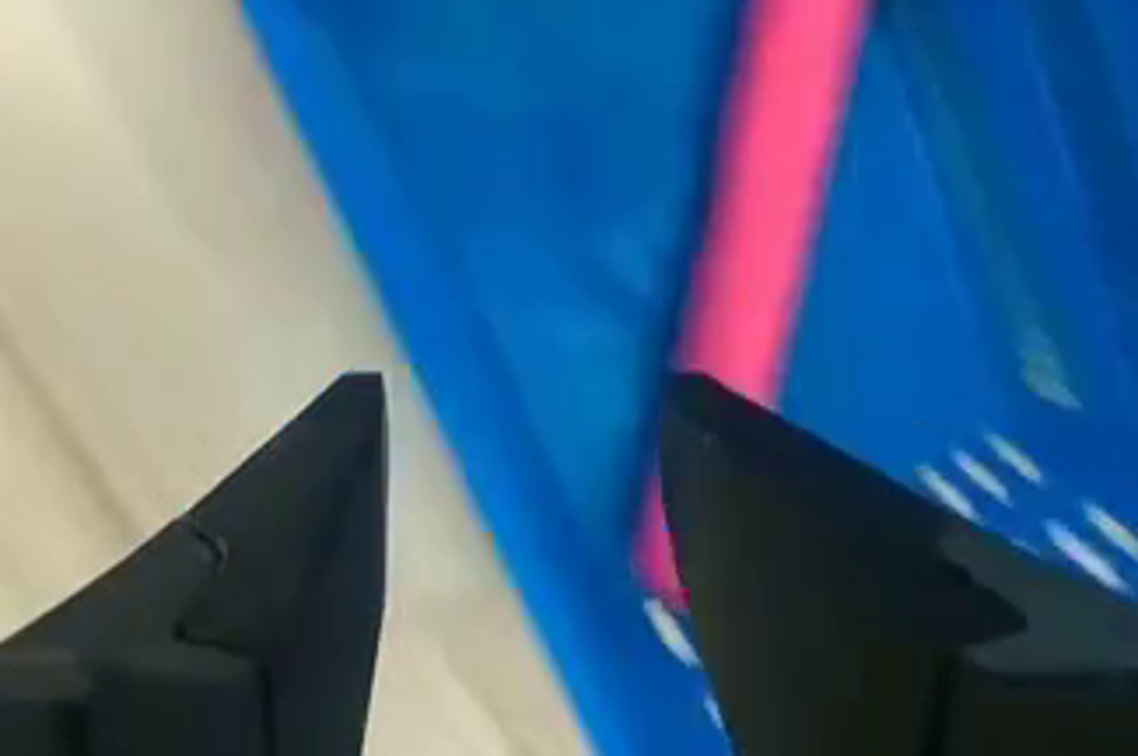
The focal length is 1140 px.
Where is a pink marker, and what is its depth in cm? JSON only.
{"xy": [761, 211], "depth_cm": 18.9}
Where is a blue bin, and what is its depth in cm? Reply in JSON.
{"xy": [446, 36], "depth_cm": 19.3}
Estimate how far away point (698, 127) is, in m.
0.201
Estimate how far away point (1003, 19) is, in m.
0.175
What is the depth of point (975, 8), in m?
0.180
